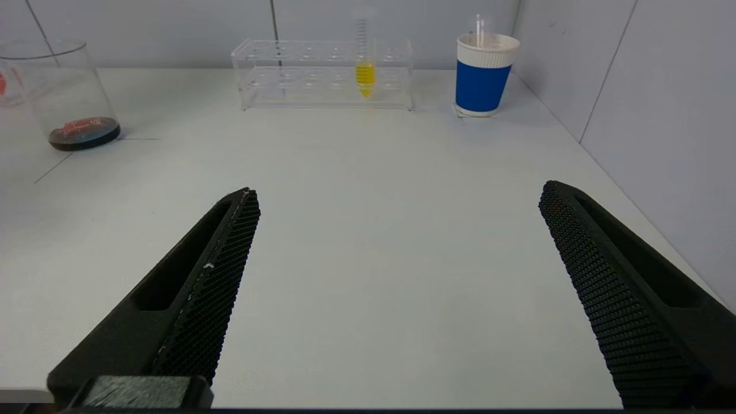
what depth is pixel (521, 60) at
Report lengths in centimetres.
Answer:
61.9
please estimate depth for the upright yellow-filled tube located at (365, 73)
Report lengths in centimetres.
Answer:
50.1
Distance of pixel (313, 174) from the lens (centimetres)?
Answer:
39.2
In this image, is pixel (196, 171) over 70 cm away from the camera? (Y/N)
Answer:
N
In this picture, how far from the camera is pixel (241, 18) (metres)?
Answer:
0.617
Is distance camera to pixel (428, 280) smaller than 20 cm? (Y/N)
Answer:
N
